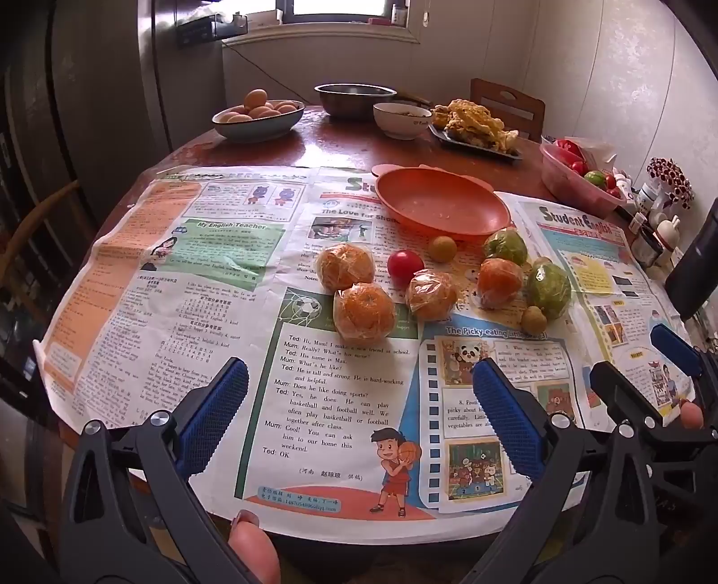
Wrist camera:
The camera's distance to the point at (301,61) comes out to 936 millimeters.
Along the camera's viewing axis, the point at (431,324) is 206 millimeters out.
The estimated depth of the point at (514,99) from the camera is 936 millimeters.
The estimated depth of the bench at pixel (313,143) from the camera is 432 millimeters.
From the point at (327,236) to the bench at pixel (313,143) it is 266 millimeters.
